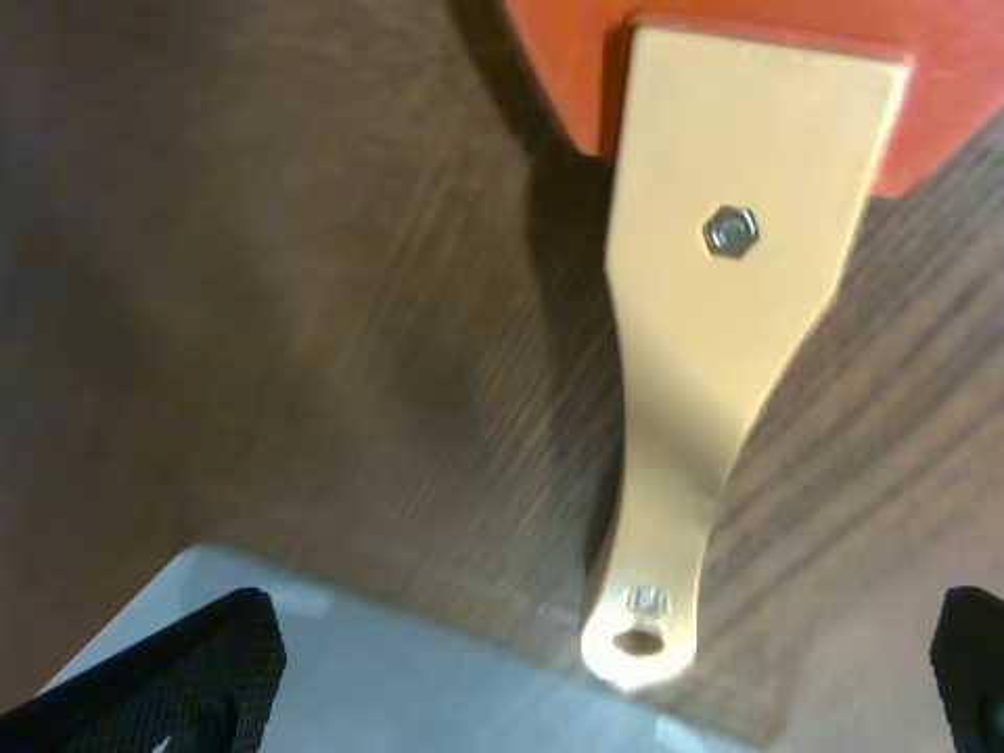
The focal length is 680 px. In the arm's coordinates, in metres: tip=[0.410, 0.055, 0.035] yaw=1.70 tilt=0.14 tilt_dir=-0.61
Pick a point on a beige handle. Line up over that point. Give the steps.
Beige handle: at (758, 118)
Spot straight below the gripper: (612, 487)
Gap right in the image ~ 0.017 m
Gap up in the image ~ 0.063 m
Image right, in the arm's axes = (cos(yaw), sin(yaw)) = (cos(1.70), sin(1.70)) = (-0.129, 0.992)
Image up, in the arm's axes = (-sin(yaw), cos(yaw)) = (-0.992, -0.129)
Move = gap right * image right + gap up * image up = 0.017 * (-0.129, 0.992) + 0.063 * (-0.992, -0.129) = (-0.065, 0.009) m
Target = tip + move = (0.410, 0.055) + (-0.065, 0.009) = (0.345, 0.064) m
Distance to move = sqrt((-0.065)**2 + 0.009**2) = 0.066 m
Lined up before moving (within 0.02 m)? 0.066 >= 0.02, so no
